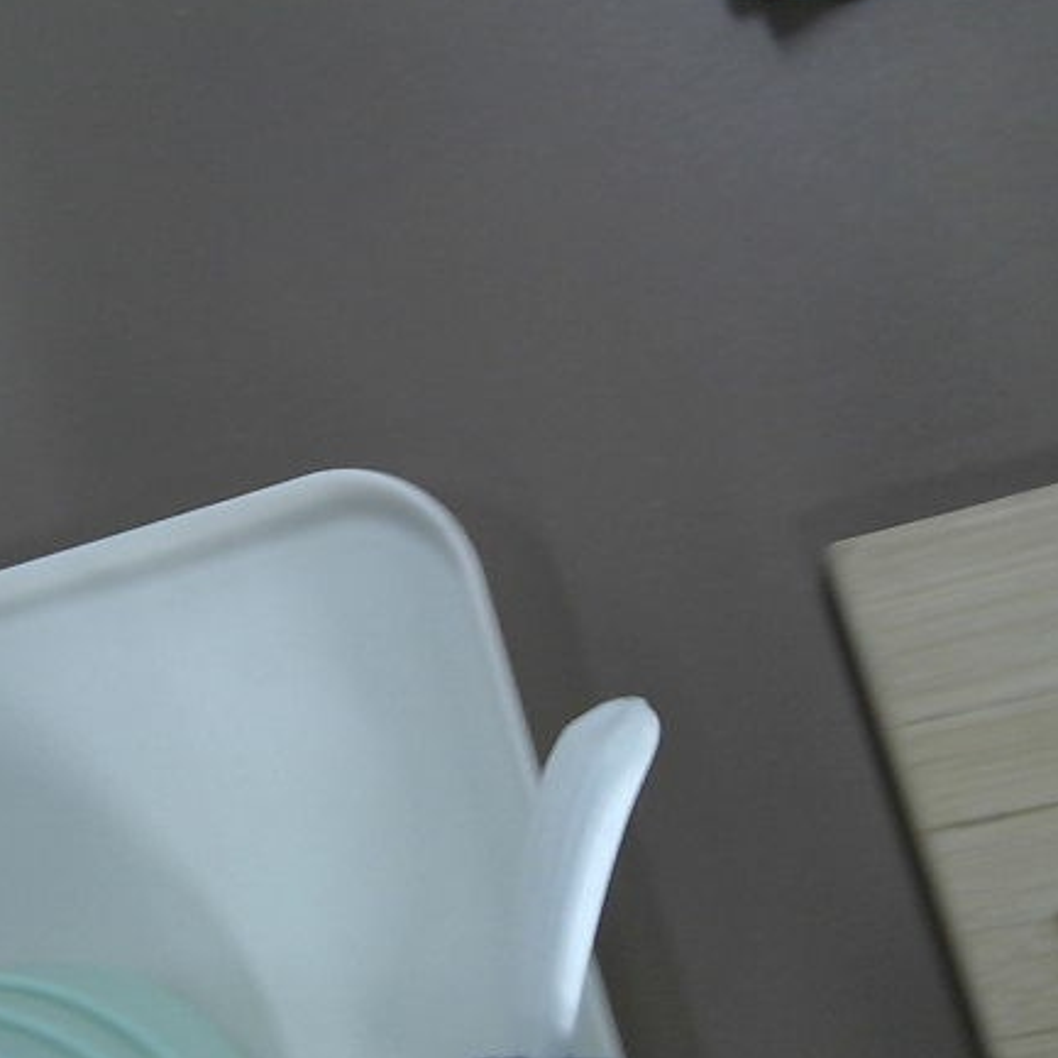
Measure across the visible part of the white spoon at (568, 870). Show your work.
Actual span: about 6.3 cm
Edge pixels: (520, 1047), (616, 698)
Span in pixels = sqrt((616 - 520)^2 + (1047 - 698)^2) = 362 px
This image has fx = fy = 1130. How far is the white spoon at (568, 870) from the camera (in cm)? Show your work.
Distance from the camera = focal length * actual span / span in pixels = 1130 * 6.3 / 362 = 19.7 cm
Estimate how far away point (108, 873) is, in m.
0.302
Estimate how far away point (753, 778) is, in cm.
26.1
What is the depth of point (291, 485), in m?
0.288
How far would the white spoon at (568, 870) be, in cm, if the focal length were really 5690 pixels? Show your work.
Distance from the camera = focal length * actual span / span in pixels = 5690 * 6.3 / 362 = 99.0 cm
